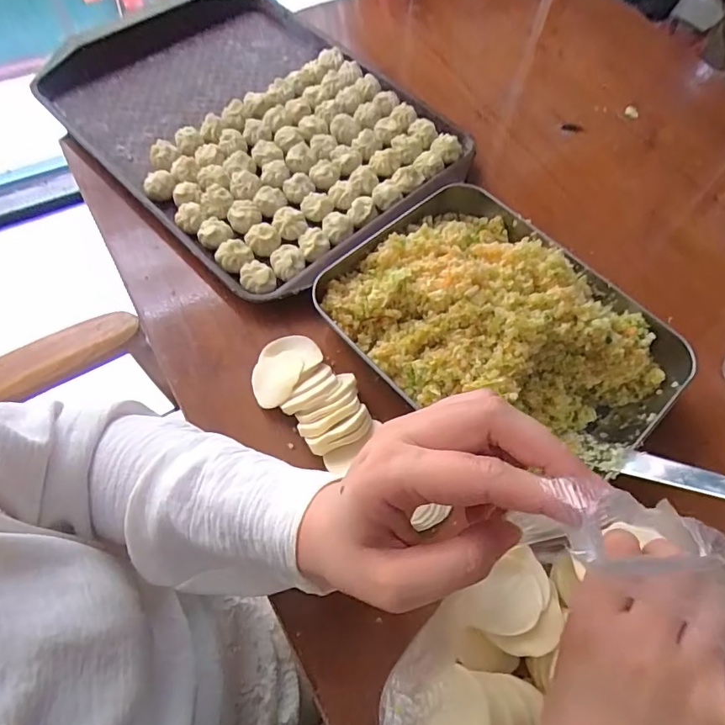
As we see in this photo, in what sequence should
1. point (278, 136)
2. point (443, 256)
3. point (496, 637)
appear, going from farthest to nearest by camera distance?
point (278, 136) → point (443, 256) → point (496, 637)

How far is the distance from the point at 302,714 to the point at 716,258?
602 millimetres

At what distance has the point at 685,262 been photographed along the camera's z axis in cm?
48.6

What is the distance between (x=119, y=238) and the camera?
1.896 ft

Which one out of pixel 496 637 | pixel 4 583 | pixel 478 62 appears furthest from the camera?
pixel 478 62

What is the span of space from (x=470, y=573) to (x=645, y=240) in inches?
17.55

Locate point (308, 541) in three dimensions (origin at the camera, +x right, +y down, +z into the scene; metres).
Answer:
(-0.027, 0.089, 0.240)

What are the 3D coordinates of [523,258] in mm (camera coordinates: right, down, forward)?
(122, -78, 371)

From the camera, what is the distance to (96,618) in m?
0.275

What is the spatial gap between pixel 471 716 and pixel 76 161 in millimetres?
611

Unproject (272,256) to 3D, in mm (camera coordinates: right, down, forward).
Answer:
(-79, -93, 438)

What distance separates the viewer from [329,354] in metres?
0.410

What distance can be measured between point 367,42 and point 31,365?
2.052ft

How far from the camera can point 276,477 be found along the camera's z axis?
0.915 ft

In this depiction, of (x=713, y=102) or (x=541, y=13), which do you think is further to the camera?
(x=541, y=13)

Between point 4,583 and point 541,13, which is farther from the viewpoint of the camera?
point 541,13

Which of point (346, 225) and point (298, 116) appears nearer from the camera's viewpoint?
point (346, 225)

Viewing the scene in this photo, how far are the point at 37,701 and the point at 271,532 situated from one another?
127mm

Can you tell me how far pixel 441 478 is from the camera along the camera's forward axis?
189 mm

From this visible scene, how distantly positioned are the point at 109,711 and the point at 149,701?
0.096ft

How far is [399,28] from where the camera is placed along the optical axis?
0.719m

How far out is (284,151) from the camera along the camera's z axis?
0.496m

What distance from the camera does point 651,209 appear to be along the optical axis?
50.5cm
